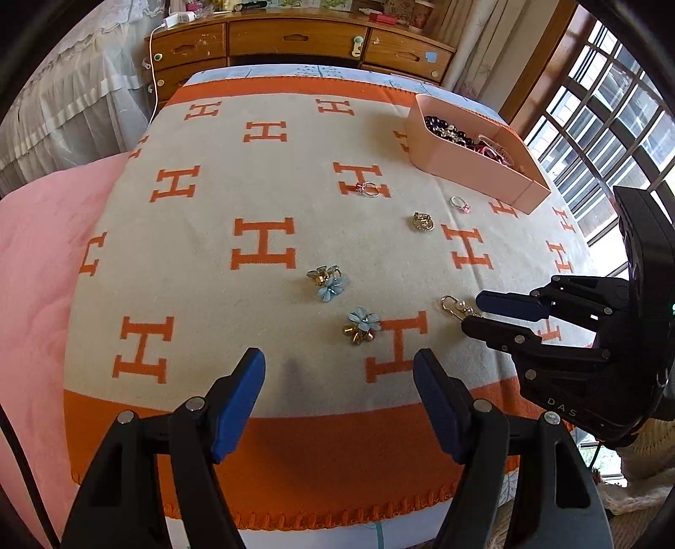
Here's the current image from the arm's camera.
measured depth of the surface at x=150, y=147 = 208 mm
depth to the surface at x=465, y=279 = 195 mm
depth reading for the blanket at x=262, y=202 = 194 mm
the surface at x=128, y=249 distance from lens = 159 mm
